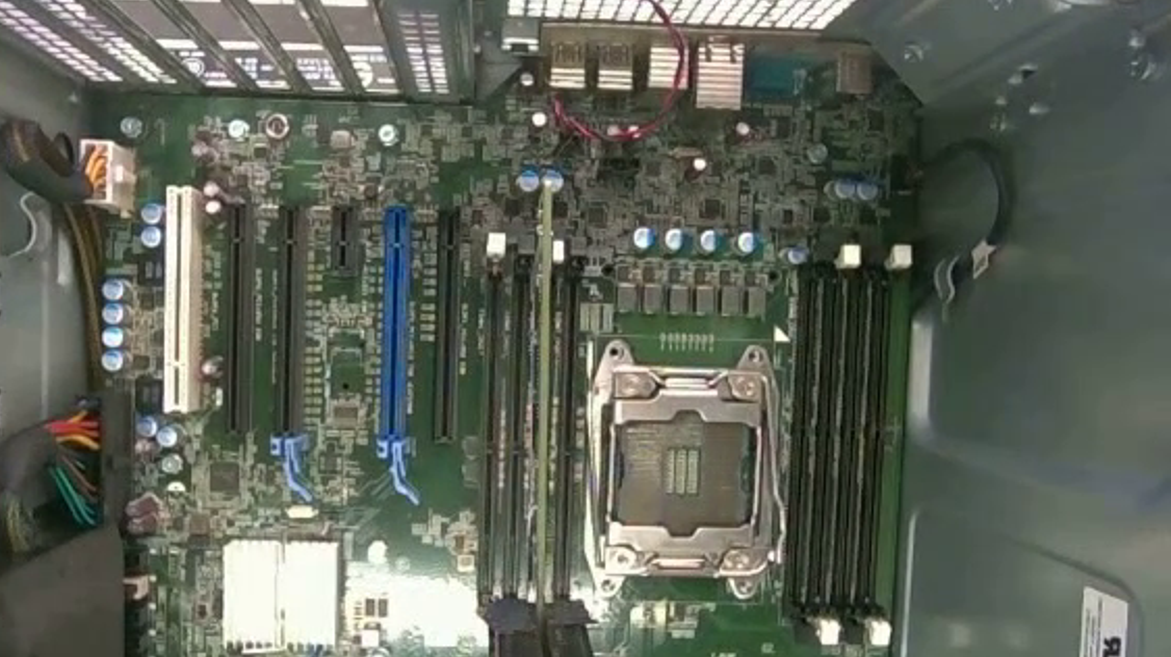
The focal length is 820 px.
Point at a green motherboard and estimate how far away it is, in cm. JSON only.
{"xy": [360, 477], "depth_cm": 32.7}
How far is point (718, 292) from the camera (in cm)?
32.5
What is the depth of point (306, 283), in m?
0.323
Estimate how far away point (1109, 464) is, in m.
0.219
